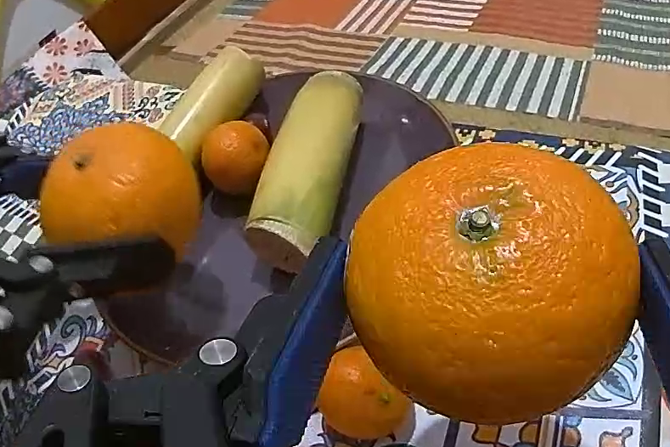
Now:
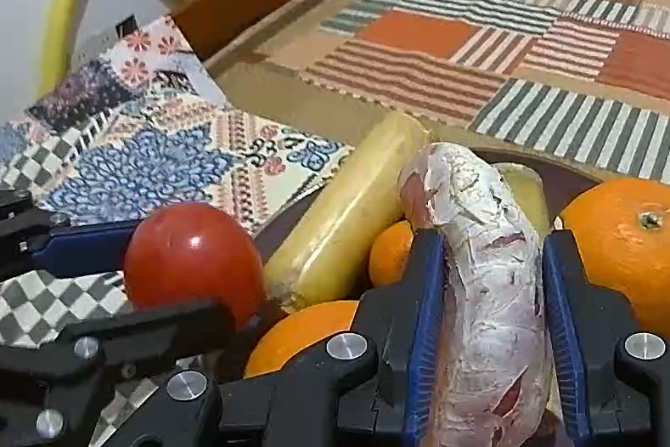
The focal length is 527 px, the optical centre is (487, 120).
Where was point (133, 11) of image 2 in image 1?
[54, 27]
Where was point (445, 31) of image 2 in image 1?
[332, 3]
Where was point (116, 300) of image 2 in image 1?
[36, 234]
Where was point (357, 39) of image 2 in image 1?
[253, 21]
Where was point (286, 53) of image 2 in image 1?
[190, 42]
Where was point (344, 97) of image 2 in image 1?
hidden
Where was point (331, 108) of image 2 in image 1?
hidden
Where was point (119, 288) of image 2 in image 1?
[38, 225]
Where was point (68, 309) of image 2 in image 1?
[0, 250]
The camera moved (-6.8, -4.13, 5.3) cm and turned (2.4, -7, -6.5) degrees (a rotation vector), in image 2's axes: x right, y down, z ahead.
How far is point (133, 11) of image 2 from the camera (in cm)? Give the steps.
Match in image 1: (54, 27)
Lens distortion: too large to triangulate
Depth ≈ 117.5 cm
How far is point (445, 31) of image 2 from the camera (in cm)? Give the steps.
Match in image 1: (332, 3)
Lens distortion: too large to triangulate
Depth ≈ 82.9 cm
